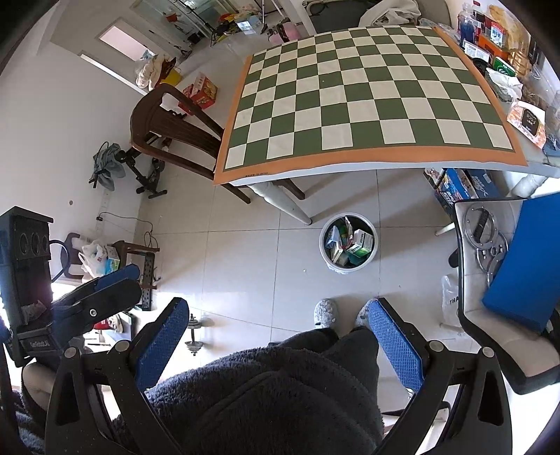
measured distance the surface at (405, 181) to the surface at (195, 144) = 1.164 m.
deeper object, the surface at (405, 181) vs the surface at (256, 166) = The surface at (405, 181).
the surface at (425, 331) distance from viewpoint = 0.855 m.
